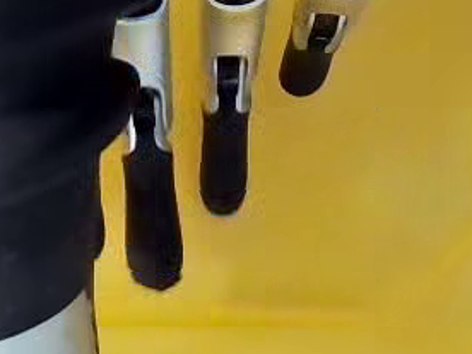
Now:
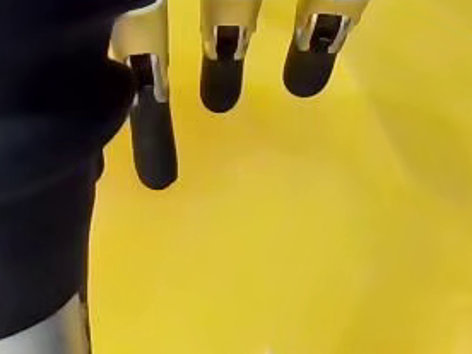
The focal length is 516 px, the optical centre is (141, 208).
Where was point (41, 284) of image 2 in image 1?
on the gripper
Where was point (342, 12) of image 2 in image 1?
on the gripper
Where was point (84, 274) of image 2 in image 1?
on the gripper
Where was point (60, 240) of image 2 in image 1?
on the gripper
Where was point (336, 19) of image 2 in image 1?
on the gripper
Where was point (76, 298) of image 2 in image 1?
on the gripper
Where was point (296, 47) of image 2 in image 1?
on the gripper
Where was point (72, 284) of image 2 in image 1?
on the gripper
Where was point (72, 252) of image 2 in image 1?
on the gripper
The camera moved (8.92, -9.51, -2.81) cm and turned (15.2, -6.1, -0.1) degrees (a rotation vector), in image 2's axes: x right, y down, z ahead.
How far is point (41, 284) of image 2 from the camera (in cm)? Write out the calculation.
Match in image 1: it moves with the camera, so can't triangulate
Estimated depth ≈ 6.2 cm
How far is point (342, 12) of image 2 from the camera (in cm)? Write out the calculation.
Match in image 1: it moves with the camera, so can't triangulate
Estimated depth ≈ 13.5 cm
